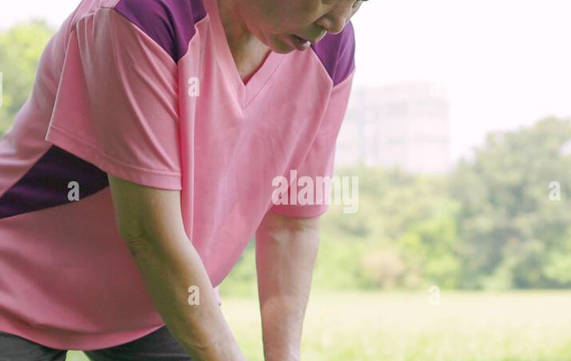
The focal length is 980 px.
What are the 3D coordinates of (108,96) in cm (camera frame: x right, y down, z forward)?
(-24, -11, 133)

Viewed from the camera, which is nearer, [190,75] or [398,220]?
[190,75]

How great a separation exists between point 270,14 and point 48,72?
35 cm

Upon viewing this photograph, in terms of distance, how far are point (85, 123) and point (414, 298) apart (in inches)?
523

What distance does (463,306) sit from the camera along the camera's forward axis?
1230 centimetres

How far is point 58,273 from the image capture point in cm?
156

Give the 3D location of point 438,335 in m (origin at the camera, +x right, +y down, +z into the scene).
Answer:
(1.25, 1.27, 7.99)

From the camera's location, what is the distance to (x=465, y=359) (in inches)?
259

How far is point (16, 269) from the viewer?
155cm

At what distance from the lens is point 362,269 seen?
53.2ft

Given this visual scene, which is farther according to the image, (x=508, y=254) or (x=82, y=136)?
(x=508, y=254)

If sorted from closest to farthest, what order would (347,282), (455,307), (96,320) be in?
(96,320)
(455,307)
(347,282)

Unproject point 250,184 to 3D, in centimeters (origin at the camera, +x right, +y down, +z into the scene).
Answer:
(-6, 1, 159)

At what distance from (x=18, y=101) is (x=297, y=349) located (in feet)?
51.2

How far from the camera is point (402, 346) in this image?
7.24 meters

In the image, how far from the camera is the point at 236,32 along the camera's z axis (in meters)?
1.49

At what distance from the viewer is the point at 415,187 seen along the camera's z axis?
17.2m

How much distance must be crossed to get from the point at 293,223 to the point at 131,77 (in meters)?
0.51

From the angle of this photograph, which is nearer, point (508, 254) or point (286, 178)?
point (286, 178)

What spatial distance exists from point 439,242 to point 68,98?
15703 mm

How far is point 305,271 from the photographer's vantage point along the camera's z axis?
172 cm

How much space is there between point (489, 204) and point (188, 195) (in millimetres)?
16080

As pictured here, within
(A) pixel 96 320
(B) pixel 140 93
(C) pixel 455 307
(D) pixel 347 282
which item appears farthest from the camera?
(D) pixel 347 282
